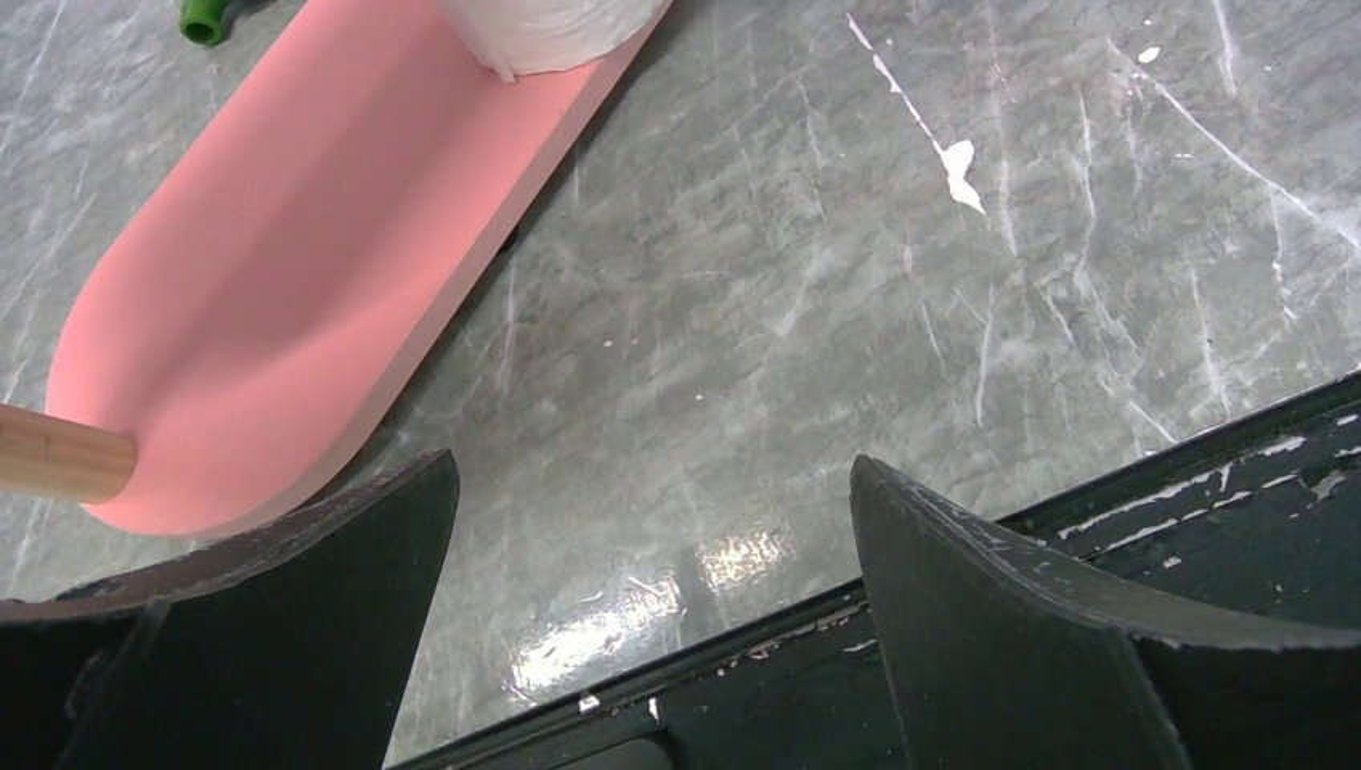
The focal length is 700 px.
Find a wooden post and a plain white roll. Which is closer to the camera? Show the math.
Wooden post: pixel (68, 461), depth: about 25.8 cm
Plain white roll: pixel (527, 36), depth: about 28.8 cm
Comparison: 25.8 < 28.8
Answer: wooden post
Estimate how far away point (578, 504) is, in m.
0.259
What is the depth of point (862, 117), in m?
0.282
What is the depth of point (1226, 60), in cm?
25.2
